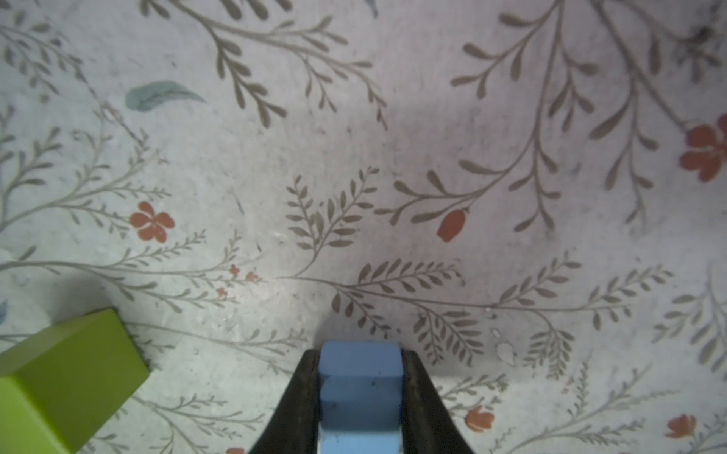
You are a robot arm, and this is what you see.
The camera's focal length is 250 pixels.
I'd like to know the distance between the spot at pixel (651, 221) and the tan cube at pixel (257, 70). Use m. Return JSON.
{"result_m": null}
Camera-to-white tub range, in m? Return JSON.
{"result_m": null}
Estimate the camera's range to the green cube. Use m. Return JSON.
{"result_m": 0.079}
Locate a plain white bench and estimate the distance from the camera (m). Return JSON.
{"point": null, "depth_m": null}
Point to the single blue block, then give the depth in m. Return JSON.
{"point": [360, 389], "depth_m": 0.083}
